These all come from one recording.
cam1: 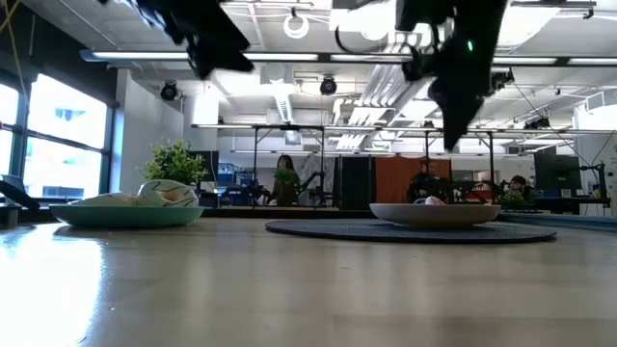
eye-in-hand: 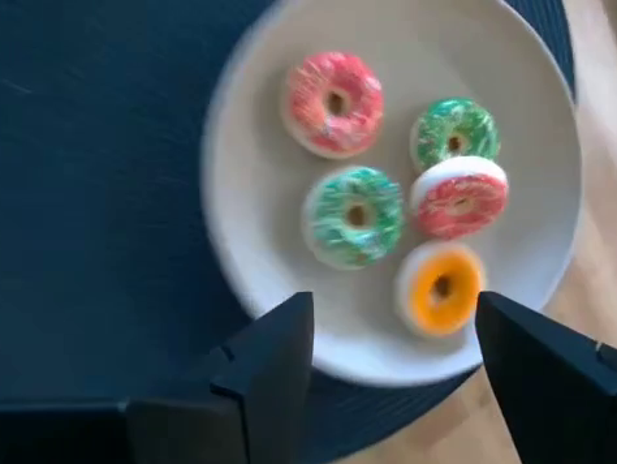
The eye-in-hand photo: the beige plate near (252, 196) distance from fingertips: 4.5 in
